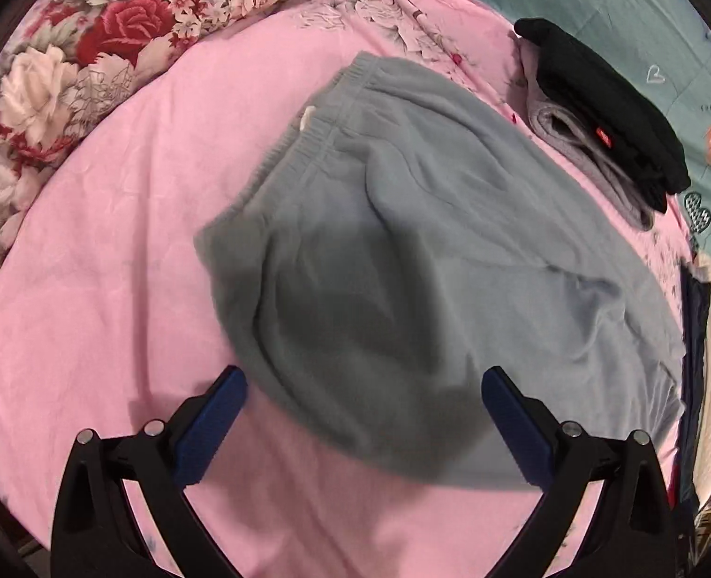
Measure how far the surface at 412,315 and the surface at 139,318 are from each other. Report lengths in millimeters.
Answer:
128 mm
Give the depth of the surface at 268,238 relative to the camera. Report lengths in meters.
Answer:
0.123 m
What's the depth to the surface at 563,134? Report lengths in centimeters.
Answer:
20.9 cm
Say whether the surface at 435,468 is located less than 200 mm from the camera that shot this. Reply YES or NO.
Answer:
YES
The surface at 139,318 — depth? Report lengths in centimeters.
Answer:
10.5 cm
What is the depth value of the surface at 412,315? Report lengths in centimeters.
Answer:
13.2 cm
